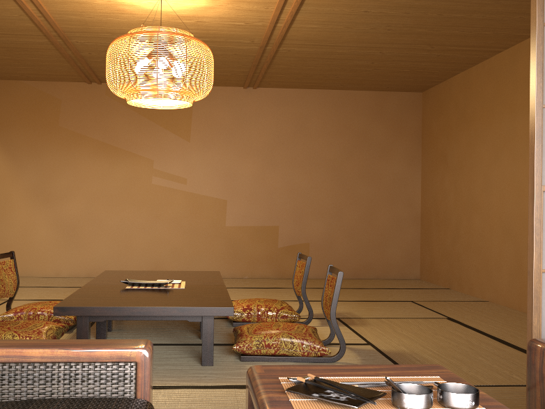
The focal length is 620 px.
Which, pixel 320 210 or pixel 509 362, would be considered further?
pixel 320 210

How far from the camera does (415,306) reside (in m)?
5.94

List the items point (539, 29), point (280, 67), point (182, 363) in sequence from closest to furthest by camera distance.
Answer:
point (539, 29)
point (182, 363)
point (280, 67)

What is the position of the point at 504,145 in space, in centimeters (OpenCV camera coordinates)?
(227, -58, 615)

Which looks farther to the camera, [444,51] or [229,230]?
[229,230]

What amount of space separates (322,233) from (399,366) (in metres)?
6.56

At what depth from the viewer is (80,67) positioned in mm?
6965

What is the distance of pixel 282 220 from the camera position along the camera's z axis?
8.13 meters

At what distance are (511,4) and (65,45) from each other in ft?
13.3

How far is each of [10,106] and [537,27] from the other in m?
6.96

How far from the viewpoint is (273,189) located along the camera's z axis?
811cm

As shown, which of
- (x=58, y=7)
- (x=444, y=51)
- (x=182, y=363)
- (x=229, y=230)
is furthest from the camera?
(x=229, y=230)

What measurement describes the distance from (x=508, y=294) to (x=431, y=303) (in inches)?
28.1

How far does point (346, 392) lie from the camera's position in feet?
4.52

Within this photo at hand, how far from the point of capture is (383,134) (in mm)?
8303

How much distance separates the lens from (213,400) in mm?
2907

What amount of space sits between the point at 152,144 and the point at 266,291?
2.53m

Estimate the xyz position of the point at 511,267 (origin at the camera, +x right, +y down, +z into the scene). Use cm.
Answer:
(227, 60, 598)

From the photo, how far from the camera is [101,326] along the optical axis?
164 inches

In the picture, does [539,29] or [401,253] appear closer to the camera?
[539,29]

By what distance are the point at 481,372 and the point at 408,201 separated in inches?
194

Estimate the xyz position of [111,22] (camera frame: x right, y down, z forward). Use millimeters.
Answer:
(-1393, -1571, 5278)

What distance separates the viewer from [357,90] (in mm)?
8241
